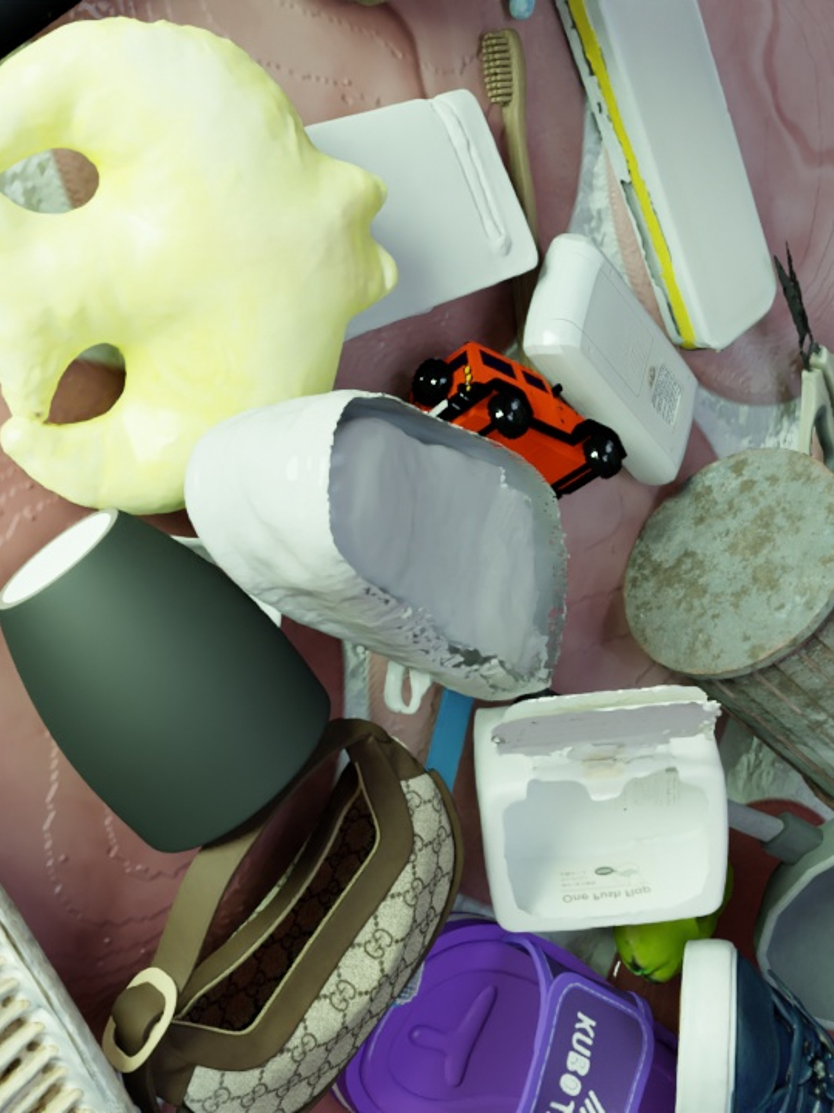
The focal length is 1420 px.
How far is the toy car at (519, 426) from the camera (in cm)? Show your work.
Edges: (428, 359), (611, 477)
True span across the view ~ 9.4 cm
Apparent span = sqrt((611 - 428)**2 + (477 - 359)**2) = 218 px
Depth = focal length * true span / apparent span = 1420 * 9.4 / 218 = 61.2 cm
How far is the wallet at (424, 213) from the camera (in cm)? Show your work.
Edges: (378, 108), (430, 311)
True span across the view ~ 8.4 cm
Apparent span = sqrt((430 - 378)**2 + (311 - 108)**2) = 210 px
Depth = focal length * true span / apparent span = 1420 * 8.4 / 210 = 56.8 cm
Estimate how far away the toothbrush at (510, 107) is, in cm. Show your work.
Edges: (496, 29), (531, 364)
True span across the view ~ 14.9 cm
Apparent span = sqrt((531 - 496)**2 + (364 - 29)**2) = 337 px
Depth = focal length * true span / apparent span = 1420 * 14.9 / 337 = 62.8 cm
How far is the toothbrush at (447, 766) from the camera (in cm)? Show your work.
Edges: (457, 693), (397, 1005)
True span across the view ~ 13.8 cm
Apparent span = sqrt((457 - 397)**2 + (1005 - 693)**2) = 318 px
Depth = focal length * true span / apparent span = 1420 * 13.8 / 318 = 61.6 cm
